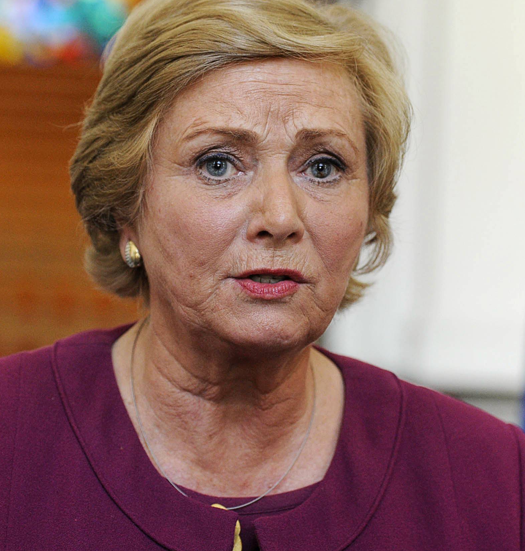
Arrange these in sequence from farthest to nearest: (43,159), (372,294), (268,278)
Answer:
(43,159), (372,294), (268,278)

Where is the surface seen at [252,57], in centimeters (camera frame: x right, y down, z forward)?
(-2, -38, 298)

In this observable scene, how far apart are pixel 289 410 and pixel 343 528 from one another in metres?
0.33

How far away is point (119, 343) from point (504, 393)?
7.47m

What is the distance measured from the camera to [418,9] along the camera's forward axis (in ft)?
34.3

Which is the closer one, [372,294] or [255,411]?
[255,411]

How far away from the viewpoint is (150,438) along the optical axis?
3210mm

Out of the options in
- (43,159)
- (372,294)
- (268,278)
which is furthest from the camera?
(43,159)

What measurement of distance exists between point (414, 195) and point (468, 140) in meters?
0.49

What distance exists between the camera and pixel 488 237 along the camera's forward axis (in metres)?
10.7

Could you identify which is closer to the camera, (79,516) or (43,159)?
(79,516)

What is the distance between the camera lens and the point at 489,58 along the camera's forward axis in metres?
10.4

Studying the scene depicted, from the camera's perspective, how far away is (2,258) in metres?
10.4

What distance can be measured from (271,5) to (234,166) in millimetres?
320

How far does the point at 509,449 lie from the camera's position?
3426 mm

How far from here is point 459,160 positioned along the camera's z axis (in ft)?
34.6

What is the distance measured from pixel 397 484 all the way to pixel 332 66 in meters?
0.80

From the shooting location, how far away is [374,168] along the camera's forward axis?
3.38 m

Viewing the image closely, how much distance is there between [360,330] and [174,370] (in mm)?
7743

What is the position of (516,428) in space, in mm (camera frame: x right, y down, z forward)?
(521, 313, 3504)

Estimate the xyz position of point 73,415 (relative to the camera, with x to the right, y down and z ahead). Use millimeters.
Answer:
(-348, 258, 3154)

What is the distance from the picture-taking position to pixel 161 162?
3070mm
